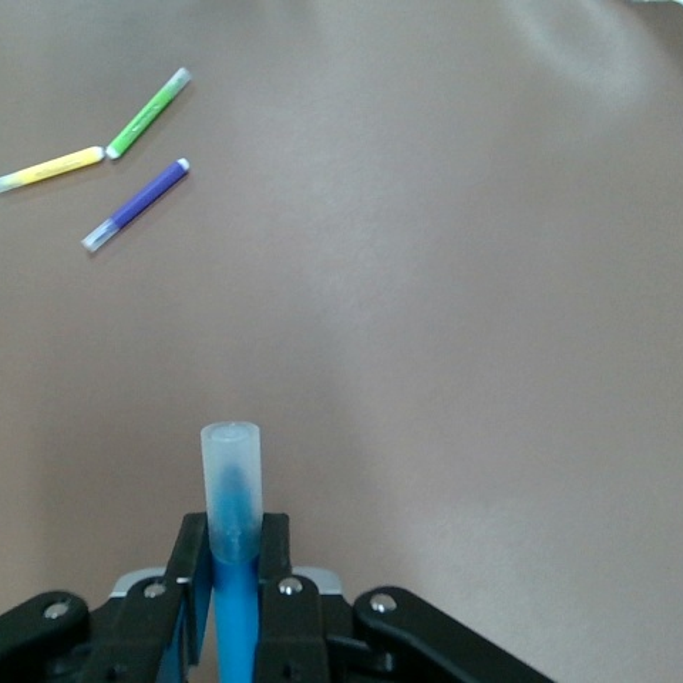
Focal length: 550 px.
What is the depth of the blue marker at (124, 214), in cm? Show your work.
Actual size ≈ 13.3 cm
Edge pixels: (85, 248), (186, 162)
Size in pixels = √((186 - 85)² + (248 - 162)²) = 133 px
Depth = focal length × actual size / size in pixels = 550 × 13.3 / 133 = 55.0 cm
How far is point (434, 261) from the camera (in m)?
0.466
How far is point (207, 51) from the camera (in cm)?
63.7
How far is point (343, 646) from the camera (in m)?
0.106
